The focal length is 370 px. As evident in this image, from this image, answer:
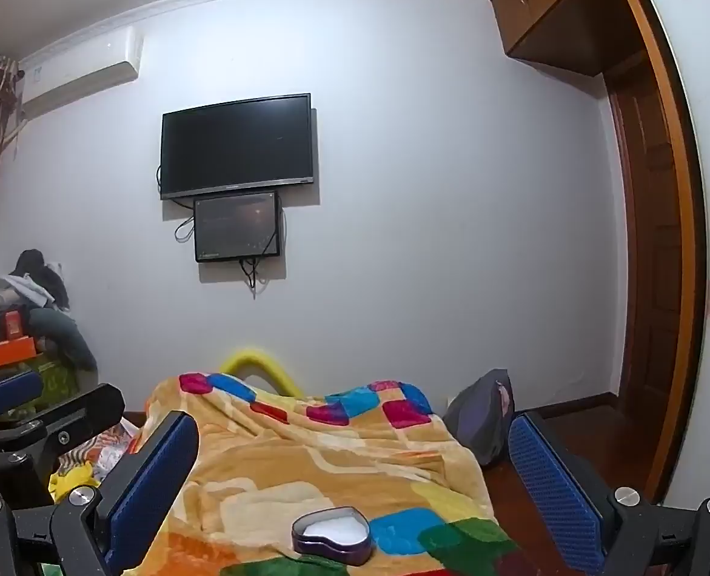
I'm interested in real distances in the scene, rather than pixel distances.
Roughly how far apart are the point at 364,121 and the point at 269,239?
0.714 meters

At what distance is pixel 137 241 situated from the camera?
5.320ft

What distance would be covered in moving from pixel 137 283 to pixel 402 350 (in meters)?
1.343

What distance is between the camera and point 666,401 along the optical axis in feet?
4.477

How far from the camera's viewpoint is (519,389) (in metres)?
1.819

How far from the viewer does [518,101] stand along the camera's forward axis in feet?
5.575

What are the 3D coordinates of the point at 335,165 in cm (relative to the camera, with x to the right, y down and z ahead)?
(-8.8, -56.7, 166.3)

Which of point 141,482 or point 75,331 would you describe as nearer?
point 141,482

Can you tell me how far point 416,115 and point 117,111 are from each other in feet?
5.158

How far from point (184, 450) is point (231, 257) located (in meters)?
1.584

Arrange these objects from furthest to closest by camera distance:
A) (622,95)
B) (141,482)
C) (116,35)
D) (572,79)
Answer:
(572,79) > (622,95) > (116,35) > (141,482)

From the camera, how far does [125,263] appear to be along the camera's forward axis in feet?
5.324

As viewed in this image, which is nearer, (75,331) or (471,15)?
(75,331)

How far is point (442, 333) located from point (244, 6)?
6.714 ft

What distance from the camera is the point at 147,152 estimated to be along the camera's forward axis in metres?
1.594

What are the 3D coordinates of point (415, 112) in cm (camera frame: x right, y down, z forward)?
(29.1, -85.8, 166.8)

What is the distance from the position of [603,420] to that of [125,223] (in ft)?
9.158

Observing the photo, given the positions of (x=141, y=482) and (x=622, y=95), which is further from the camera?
(x=622, y=95)

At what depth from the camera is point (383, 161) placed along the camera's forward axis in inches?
65.95

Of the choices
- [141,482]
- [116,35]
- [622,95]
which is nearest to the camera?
[141,482]

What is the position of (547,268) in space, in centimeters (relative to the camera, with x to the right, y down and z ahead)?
(100.1, -11.3, 177.4)

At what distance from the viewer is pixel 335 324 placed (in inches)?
67.56

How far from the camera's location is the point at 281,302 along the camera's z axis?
5.555 ft
